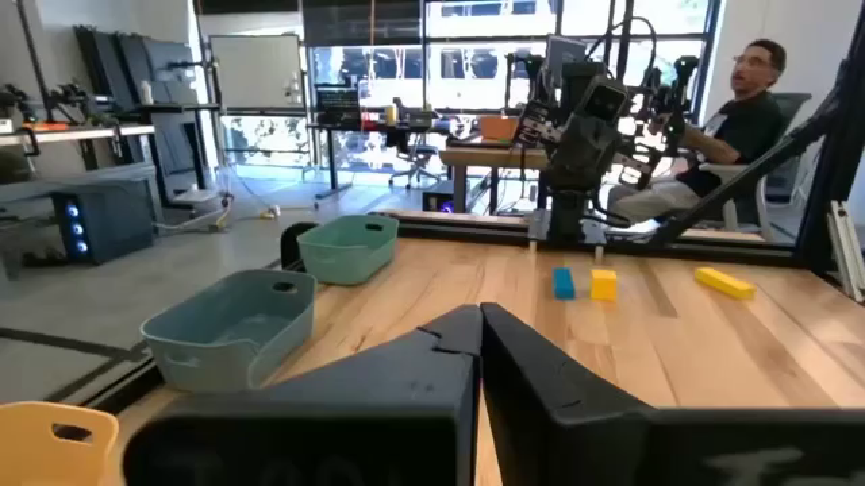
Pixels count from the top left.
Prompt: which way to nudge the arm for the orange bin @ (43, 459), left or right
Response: left

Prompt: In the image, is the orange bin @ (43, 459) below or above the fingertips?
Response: below

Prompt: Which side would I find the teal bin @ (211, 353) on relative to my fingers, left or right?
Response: left

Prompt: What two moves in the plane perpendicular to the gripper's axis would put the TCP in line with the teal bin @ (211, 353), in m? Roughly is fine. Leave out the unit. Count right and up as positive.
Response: [-0.19, -0.14]

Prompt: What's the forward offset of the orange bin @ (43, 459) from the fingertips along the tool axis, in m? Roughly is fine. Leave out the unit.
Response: 0.12

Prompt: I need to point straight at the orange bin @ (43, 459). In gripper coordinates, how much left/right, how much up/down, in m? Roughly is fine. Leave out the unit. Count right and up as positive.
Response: [-0.26, -0.17]

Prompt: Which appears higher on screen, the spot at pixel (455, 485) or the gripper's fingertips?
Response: the gripper's fingertips

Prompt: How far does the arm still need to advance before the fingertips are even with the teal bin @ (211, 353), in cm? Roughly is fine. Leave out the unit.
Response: 20

